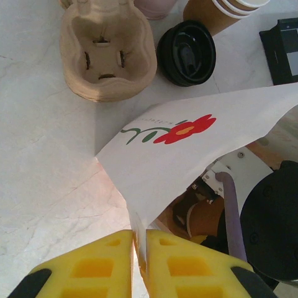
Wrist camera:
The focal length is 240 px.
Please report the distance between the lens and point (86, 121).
about 33.5cm

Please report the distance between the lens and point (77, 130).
about 32.9cm

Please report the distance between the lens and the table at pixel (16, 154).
about 29.9cm

